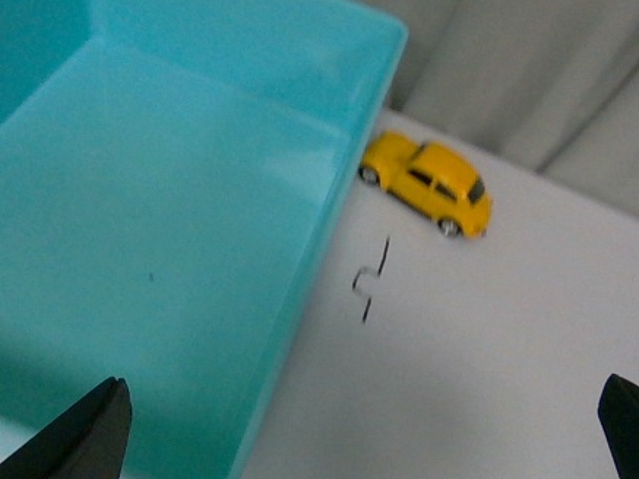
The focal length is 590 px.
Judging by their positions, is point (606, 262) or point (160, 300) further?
point (606, 262)

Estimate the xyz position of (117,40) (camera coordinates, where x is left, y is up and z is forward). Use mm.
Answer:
(158, 156, 457)

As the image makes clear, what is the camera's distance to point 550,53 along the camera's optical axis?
408 mm

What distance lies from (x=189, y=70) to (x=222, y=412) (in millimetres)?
275

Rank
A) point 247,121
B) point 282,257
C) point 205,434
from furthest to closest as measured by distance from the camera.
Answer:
point 247,121 > point 282,257 > point 205,434

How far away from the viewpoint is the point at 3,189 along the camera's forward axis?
360mm

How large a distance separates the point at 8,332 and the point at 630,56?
0.422m

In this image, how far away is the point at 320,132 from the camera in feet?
1.493

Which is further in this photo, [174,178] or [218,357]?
[174,178]

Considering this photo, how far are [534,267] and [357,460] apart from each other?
20.5cm

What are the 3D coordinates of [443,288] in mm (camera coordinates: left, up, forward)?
(-85, -34, 403)

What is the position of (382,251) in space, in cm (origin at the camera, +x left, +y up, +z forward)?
(-4.4, -0.9, 40.9)

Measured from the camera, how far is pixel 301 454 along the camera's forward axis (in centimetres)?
31.4

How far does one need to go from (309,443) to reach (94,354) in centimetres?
12.7

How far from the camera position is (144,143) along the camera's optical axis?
40.9cm

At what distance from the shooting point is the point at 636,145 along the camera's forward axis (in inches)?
17.30

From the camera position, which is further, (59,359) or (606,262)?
(606,262)

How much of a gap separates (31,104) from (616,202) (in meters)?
0.461

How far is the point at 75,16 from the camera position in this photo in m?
0.425

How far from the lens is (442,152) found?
16.32 inches

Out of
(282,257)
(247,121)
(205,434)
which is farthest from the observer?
(247,121)

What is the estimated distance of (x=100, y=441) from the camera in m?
0.085

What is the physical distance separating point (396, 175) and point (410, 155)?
1.8cm
